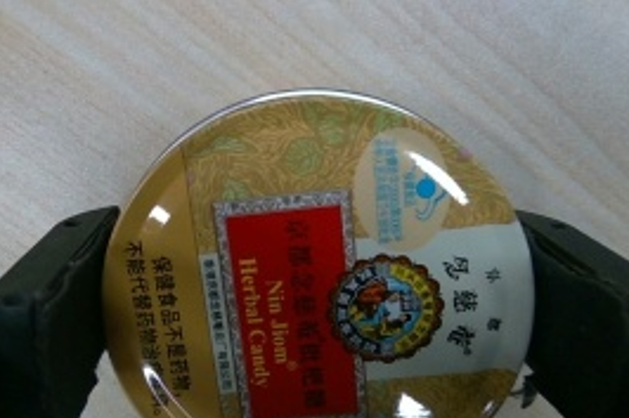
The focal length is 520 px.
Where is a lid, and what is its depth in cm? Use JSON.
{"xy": [318, 275], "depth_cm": 6.9}
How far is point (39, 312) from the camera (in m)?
0.061
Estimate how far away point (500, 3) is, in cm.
9.4
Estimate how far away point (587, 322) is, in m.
0.066
